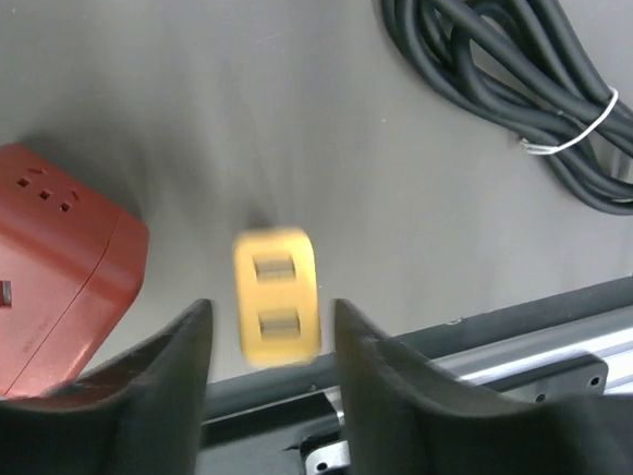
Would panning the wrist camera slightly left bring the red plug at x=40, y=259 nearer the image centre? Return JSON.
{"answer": "yes"}

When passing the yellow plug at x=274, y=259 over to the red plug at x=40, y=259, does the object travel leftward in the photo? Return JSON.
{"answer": "yes"}

